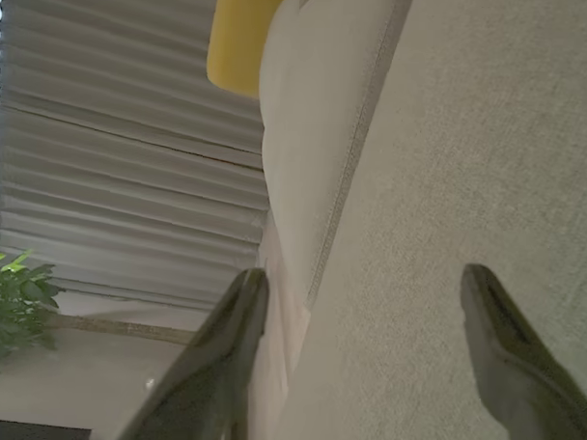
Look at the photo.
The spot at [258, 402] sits 265.7 centimetres from the camera.
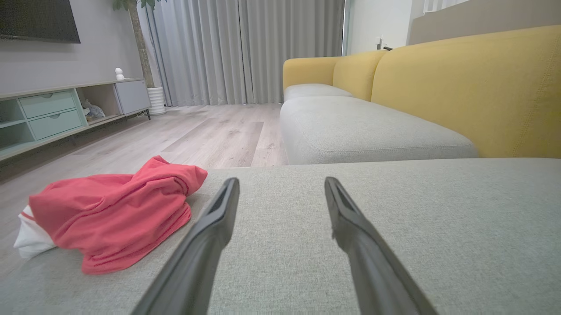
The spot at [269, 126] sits 221.2 centimetres from the camera.
